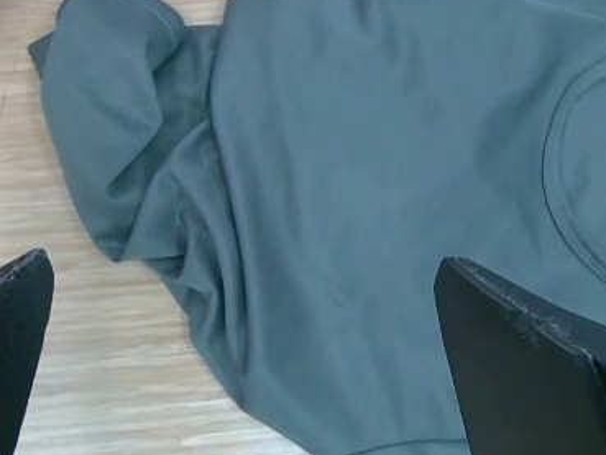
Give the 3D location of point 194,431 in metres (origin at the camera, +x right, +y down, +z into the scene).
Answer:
(-0.060, 0.112, 0.359)

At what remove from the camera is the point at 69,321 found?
362 mm

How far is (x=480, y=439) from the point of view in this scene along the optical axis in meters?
0.13

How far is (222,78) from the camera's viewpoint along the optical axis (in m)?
0.36

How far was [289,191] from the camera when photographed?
15.01 inches

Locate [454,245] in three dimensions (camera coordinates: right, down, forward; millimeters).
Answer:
(90, 10, 393)

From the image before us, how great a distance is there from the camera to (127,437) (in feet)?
1.16

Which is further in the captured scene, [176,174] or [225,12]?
[225,12]

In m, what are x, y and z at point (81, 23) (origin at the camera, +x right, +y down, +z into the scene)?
(-0.126, -0.116, 0.354)

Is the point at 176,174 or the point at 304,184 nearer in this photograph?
the point at 176,174

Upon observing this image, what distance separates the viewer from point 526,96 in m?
0.41

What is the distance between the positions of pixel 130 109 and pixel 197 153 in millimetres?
45

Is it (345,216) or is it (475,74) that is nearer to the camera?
(345,216)

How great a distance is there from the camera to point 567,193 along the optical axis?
40.7 centimetres

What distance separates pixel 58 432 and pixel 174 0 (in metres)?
0.27

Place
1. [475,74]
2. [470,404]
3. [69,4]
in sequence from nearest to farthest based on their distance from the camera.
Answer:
[470,404]
[69,4]
[475,74]

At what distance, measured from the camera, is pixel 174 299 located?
371 mm

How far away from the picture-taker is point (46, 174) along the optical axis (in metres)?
0.38

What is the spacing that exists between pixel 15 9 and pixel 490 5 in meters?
0.31

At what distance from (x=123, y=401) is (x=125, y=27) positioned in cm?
21.3

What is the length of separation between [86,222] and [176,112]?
0.08 metres

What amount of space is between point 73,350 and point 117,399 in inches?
1.47

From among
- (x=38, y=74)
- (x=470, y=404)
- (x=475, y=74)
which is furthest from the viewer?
(x=475, y=74)
